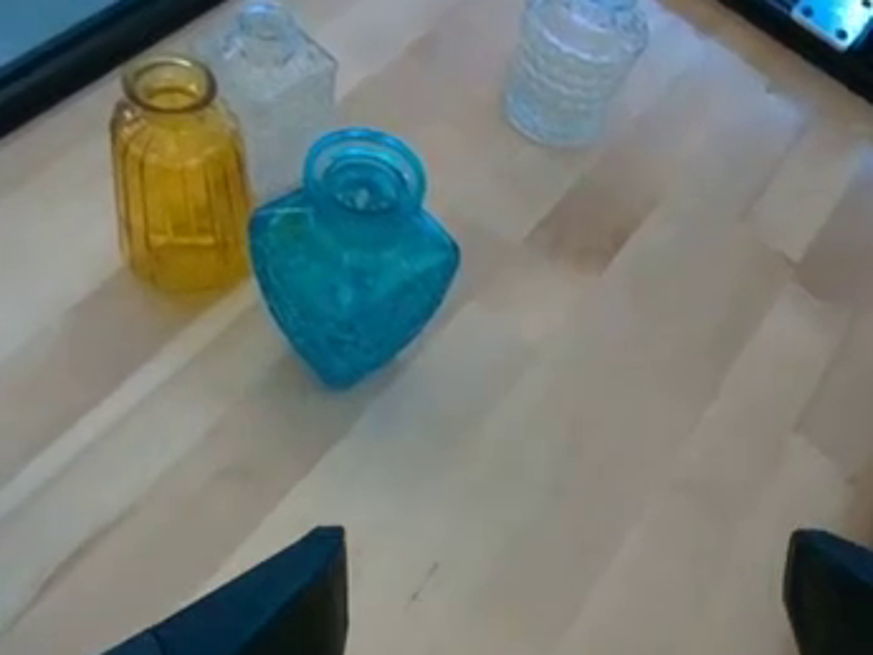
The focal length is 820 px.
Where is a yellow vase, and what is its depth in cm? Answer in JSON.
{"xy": [175, 135], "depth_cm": 33.9}
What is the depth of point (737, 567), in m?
0.420
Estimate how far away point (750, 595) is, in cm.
41.5
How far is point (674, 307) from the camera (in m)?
0.486
